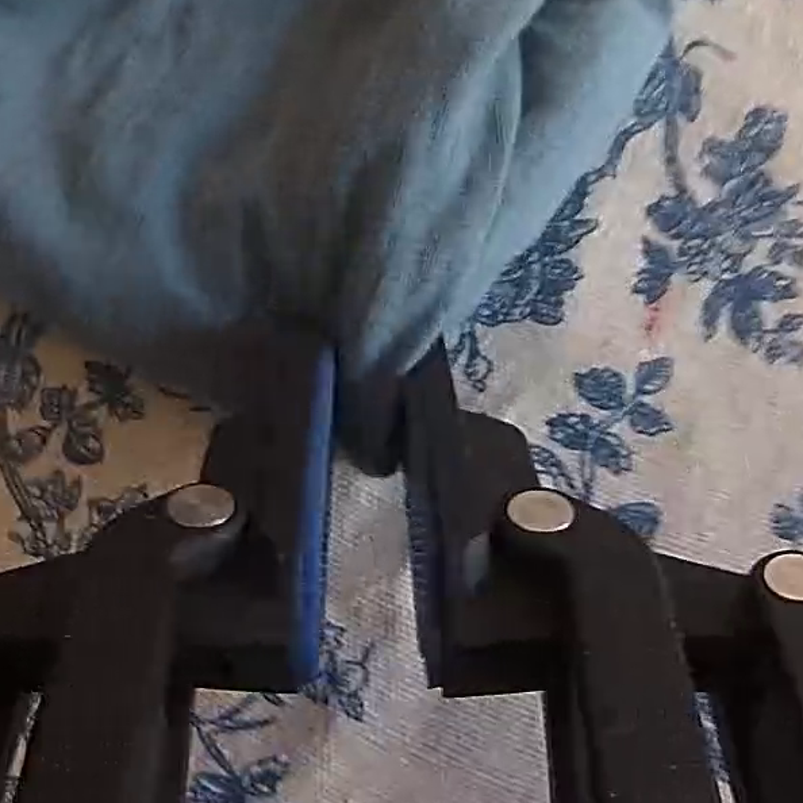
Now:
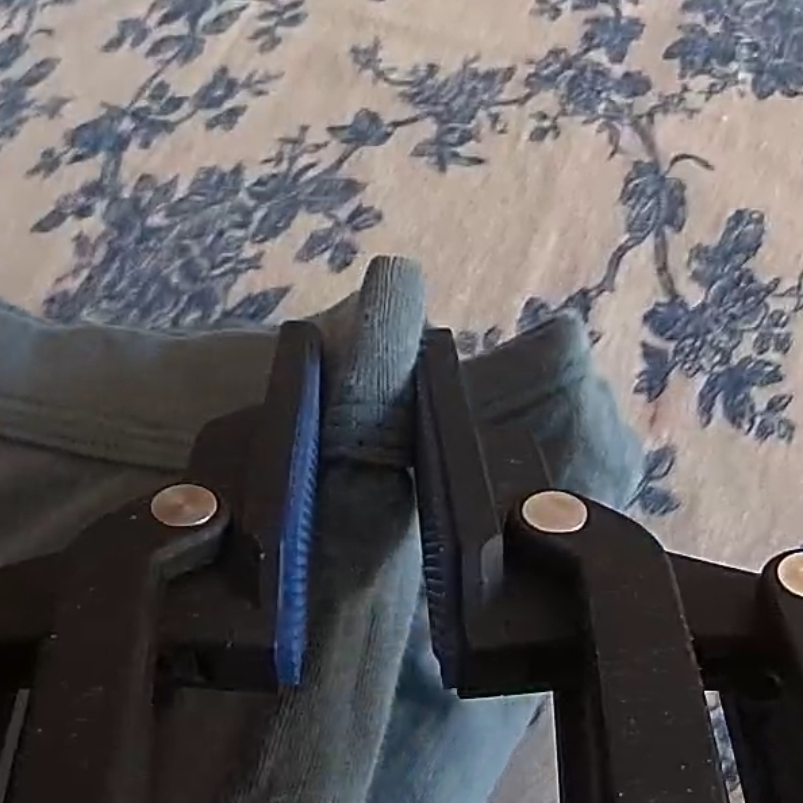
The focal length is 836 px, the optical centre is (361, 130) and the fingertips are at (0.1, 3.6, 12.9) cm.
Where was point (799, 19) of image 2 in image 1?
out of view
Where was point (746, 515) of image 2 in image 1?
[749, 449]
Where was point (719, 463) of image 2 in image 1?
[722, 383]
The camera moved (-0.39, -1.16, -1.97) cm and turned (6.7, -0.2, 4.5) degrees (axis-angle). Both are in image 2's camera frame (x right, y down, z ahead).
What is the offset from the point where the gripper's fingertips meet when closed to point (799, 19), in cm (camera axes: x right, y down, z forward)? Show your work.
Same point in image 1: out of view, so can't triangulate
Estimated depth ≈ 23.4 cm
Right of the camera ≈ 13.7 cm
Down from the camera ≈ -3.5 cm
From the fingertips = (right, down, depth) - fingertips = (13.7, -3.5, 23.4) - (0.1, 3.6, 12.9) = (13.6, -7.1, 10.5) cm
Is that point where the fingertips would close? no
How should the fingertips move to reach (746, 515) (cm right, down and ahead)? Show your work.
Same point in image 1: (749, 449)
Lens distortion: too large to triangulate
Estimated depth ≈ 13.2 cm
Right of the camera ≈ 7.2 cm
Down from the camera ≈ 7.2 cm
From the fingertips = (right, down, depth) - fingertips = (7.2, 7.2, 13.2) - (0.1, 3.6, 12.9) = (7.1, 3.6, 0.3) cm
Is that point where the fingertips would close? no
